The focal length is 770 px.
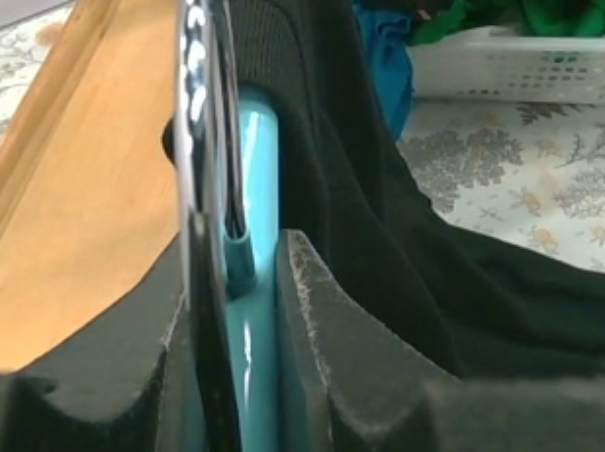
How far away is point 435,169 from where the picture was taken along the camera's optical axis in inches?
25.87

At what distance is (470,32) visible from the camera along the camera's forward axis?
590 mm

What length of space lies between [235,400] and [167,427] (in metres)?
0.04

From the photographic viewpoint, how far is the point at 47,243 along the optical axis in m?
0.64

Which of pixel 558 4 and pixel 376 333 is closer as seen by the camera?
pixel 376 333

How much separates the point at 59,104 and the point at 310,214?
61.0 centimetres

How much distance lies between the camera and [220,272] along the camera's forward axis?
0.10 metres

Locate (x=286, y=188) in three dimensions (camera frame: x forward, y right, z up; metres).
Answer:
(0.163, -0.003, 0.008)

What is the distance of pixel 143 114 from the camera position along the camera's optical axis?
0.72m

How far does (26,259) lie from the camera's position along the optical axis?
24.87 inches

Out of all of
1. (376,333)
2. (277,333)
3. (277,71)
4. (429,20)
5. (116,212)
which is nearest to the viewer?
(376,333)

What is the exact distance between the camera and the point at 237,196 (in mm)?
129

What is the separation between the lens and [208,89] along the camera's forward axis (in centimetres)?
9.9

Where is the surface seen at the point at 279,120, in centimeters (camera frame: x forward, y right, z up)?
(15.6, -0.5, 2.2)

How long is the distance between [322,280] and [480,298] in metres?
0.35

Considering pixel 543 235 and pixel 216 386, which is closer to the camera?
pixel 216 386

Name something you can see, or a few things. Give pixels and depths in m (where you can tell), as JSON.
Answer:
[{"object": "teal hanger", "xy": [251, 263]}, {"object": "white basket", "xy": [560, 71], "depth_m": 0.619}]
